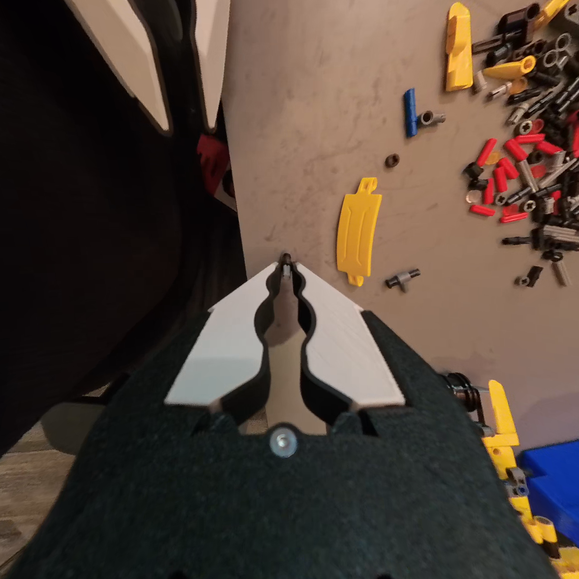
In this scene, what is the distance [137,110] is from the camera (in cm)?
17.1

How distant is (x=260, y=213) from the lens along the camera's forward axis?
0.539 feet

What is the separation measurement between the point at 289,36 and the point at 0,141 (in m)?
0.15

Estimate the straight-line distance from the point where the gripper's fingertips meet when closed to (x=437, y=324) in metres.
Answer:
0.13

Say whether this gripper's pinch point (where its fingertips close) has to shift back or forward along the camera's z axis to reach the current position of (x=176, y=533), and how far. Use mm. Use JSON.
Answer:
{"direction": "back", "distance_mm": 112}

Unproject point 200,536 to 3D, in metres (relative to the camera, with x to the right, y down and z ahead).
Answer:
(-0.015, 0.041, 0.040)

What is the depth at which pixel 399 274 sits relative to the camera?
177mm

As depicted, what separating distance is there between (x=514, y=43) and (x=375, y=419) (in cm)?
21.1

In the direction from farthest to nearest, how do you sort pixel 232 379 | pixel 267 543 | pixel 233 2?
pixel 233 2, pixel 232 379, pixel 267 543

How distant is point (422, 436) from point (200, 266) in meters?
0.25

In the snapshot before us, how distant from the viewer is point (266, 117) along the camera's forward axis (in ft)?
0.48

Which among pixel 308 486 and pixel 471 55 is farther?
pixel 471 55

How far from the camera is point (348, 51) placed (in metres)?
0.14

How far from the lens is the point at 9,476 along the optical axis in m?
1.28

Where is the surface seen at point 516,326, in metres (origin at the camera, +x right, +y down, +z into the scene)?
(0.185, 0.030, 0.198)

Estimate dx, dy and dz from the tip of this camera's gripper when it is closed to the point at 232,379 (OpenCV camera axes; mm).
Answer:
(-16, 40, -83)

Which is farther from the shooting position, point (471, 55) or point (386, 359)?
point (471, 55)

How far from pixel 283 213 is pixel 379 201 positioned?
62mm

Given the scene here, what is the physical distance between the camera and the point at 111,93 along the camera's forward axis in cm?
15.5

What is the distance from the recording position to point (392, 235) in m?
0.17

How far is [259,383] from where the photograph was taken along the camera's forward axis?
7.0 centimetres

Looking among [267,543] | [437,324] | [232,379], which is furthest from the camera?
[437,324]

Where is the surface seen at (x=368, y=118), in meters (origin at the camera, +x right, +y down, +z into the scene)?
(0.048, -0.104, 0.147)

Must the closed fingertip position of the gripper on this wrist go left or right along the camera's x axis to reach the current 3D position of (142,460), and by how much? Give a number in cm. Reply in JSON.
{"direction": "left", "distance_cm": 3.2}

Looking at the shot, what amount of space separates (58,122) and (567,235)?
32.2 centimetres

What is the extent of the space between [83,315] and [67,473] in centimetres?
180.3

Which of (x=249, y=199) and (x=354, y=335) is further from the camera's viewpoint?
(x=249, y=199)
